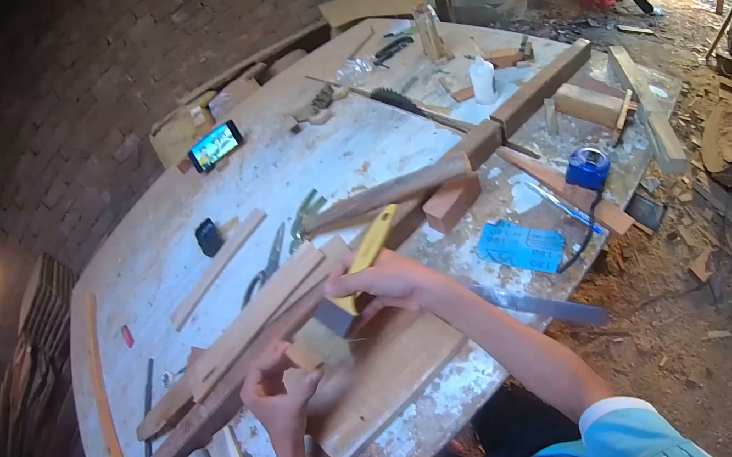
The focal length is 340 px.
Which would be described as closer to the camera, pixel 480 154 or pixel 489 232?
pixel 489 232

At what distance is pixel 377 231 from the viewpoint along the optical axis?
35.0 centimetres

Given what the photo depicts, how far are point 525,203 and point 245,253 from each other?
1.671 ft

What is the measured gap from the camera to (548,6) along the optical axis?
2701 millimetres

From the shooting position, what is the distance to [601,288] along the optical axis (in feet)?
3.297

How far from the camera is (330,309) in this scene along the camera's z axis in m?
0.352

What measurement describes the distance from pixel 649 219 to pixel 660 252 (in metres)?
0.844

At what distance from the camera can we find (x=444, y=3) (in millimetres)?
2410

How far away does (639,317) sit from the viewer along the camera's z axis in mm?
898

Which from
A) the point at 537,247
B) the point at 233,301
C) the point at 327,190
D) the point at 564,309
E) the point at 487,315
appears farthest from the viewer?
the point at 327,190

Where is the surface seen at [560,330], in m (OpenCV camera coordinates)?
(0.671, 0.370, 1.008)

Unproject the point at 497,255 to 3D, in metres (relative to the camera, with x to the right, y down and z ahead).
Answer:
(0.174, 0.036, 0.424)

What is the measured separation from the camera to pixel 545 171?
46.9 centimetres

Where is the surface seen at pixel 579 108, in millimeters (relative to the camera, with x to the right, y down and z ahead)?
(365, -216, 477)

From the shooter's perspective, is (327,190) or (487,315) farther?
(327,190)

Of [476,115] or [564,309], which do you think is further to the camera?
[476,115]

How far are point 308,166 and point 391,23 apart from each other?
0.760 metres

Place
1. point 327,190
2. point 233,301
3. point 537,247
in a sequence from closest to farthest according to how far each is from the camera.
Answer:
1. point 537,247
2. point 233,301
3. point 327,190

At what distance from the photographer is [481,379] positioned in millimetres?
343

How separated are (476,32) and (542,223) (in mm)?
743

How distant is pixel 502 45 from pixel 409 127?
0.428 metres

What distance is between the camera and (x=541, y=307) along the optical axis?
13.98 inches

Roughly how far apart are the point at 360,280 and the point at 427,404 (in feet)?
0.563
